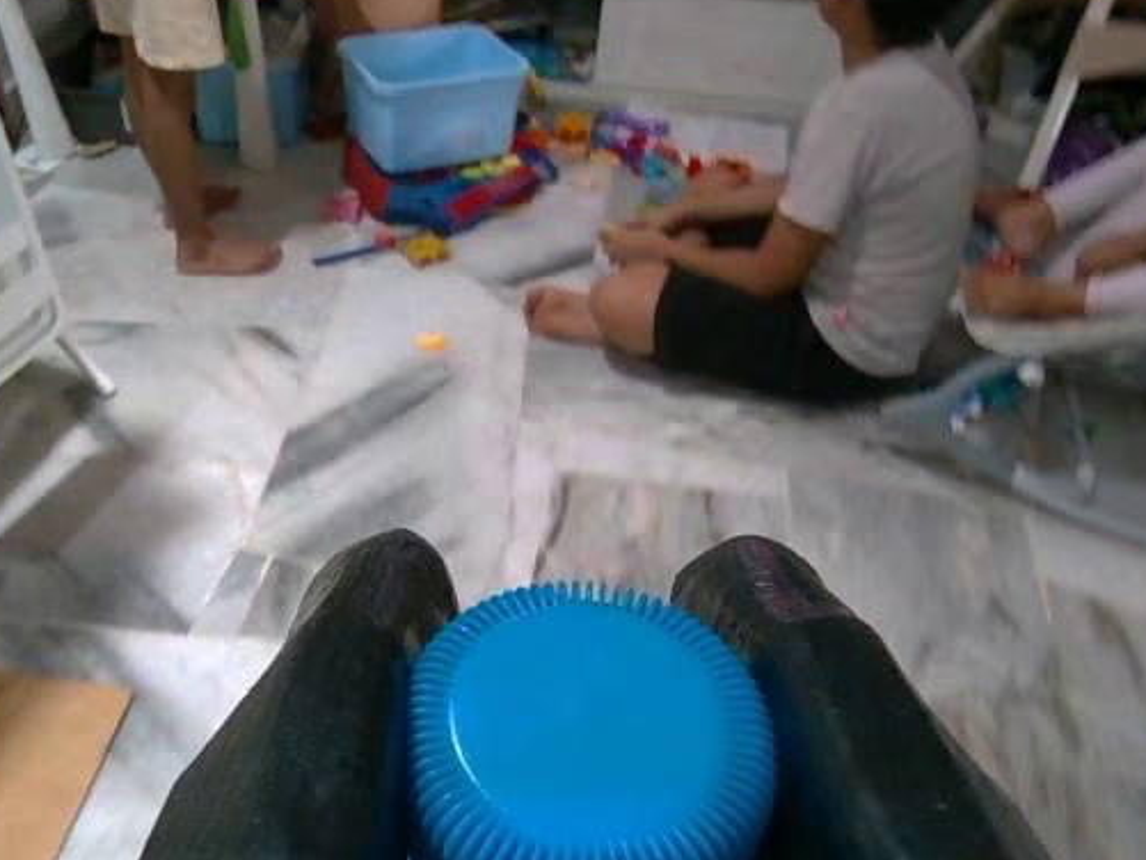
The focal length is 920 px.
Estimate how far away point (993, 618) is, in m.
1.12
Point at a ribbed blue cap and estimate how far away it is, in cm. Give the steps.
Location: (595, 749)
Endpoints: (410, 790), (772, 790)
Span in pixels = 772 - 410 = 362 px
Real span ~ 2.6 cm
Depth = focal length * real span / span in pixels = 920 * 2.6 / 362 = 6.6 cm
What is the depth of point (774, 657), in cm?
7.1
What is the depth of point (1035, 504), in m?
1.27
